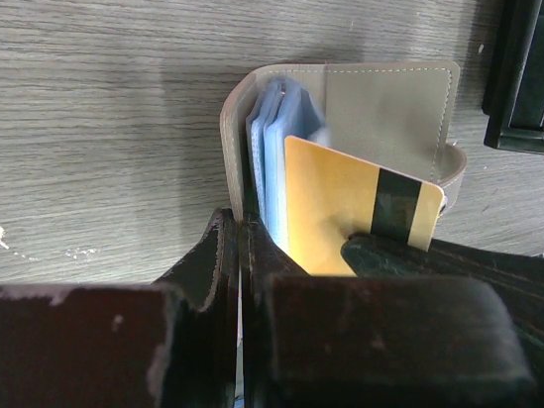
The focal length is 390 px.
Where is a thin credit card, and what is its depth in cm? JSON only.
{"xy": [343, 195], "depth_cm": 13.2}
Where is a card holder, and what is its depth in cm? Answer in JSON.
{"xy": [387, 110], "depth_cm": 17.9}
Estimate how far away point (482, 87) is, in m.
0.25
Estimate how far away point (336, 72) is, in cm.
17.8
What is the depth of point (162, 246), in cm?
19.6
